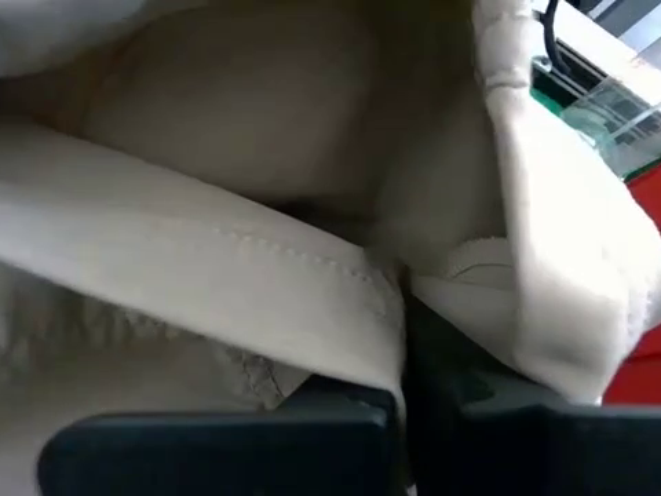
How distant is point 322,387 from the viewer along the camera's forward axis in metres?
0.064

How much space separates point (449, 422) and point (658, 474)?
1.11 inches

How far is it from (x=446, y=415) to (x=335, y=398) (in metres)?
0.016

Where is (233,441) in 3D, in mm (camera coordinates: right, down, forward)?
(-7, 15, 34)

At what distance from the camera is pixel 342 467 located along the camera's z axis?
3.5 cm

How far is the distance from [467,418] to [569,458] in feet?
0.069

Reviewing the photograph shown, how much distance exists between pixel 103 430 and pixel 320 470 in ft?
0.055

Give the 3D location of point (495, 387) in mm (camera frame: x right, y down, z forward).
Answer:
(24, 20, 63)

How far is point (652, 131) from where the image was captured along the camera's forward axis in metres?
0.374

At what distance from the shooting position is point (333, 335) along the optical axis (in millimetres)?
79

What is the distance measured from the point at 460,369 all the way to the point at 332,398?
0.072ft

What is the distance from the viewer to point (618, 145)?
39.8 cm

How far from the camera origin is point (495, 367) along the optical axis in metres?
0.070

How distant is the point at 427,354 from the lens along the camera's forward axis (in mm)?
75

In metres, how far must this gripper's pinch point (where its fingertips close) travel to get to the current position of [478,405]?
0.052

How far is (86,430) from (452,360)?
54 millimetres

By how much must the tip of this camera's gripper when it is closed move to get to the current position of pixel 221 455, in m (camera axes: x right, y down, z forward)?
(-0.020, -0.002, -0.075)

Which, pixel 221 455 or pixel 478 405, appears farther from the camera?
pixel 478 405

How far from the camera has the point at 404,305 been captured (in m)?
0.100

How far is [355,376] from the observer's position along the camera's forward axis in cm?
6.7

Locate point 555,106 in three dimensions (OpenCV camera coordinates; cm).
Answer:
(24.5, -15.3, 47.6)
